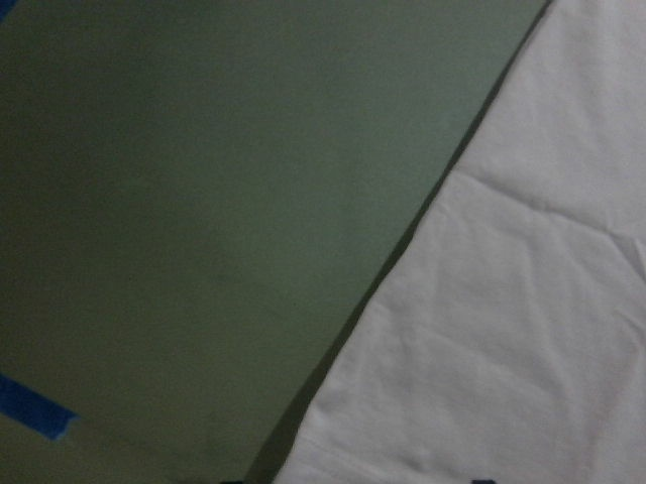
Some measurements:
1. Given the spot at (99, 361) and the spot at (511, 171), return the one closer to the camera.
The spot at (99, 361)
2. Given the spot at (170, 225) and the spot at (582, 261), return the one closer to the camera.
The spot at (170, 225)
3. Compute the depth of the spot at (315, 120) in camera coordinates.
About 170 millimetres
4. From the camera, how far is the spot at (350, 405)?
About 166 millimetres
5. Can you tell how far the spot at (401, 328) is from the camera?
About 171 millimetres
